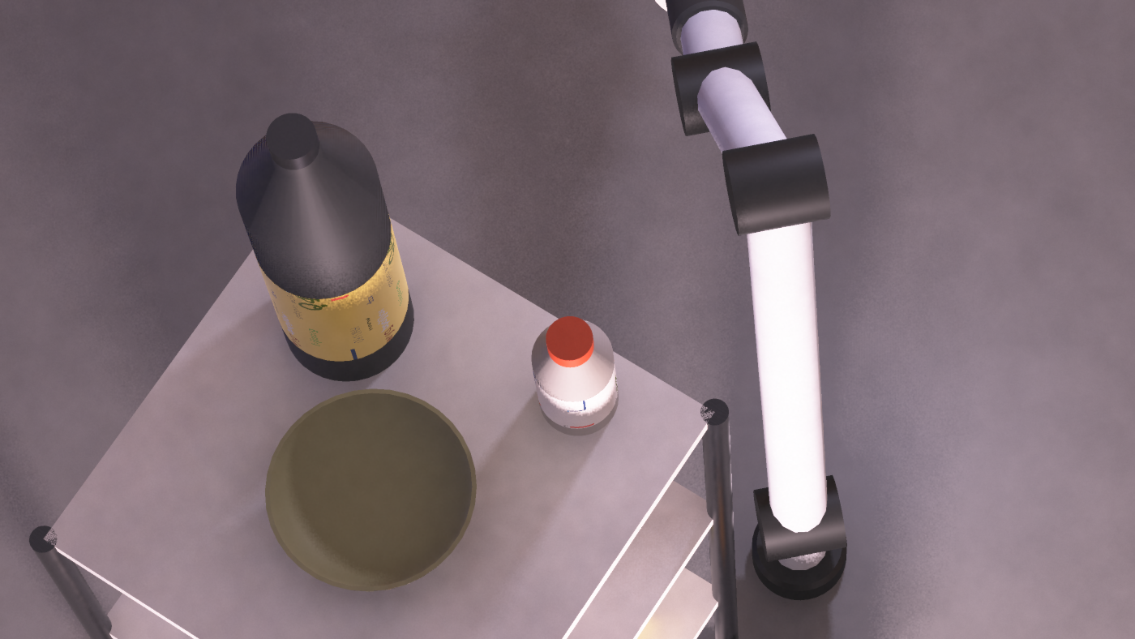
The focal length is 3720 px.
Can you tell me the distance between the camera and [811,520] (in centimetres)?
295.0

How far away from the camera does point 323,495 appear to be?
2443mm

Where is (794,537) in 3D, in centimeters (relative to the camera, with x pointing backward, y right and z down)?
(-296.4, 18.1, 17.4)

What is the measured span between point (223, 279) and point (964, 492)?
0.66 metres

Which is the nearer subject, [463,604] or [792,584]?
[463,604]

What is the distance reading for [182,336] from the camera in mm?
3188

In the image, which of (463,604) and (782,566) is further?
(782,566)

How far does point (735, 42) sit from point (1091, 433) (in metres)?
0.54

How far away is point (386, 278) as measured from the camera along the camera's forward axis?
236.0 centimetres

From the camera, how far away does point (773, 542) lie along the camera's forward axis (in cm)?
296.5

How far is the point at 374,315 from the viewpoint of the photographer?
2.39 m

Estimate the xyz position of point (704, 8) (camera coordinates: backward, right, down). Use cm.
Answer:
(-280.7, 10.3, -23.5)

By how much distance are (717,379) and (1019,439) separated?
25.9cm

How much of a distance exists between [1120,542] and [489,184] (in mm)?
623

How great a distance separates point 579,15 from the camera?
10.737ft

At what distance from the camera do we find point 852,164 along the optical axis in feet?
10.53

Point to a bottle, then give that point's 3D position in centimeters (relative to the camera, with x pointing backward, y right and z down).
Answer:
[575, 376], at (-236.8, 0.5, 3.6)
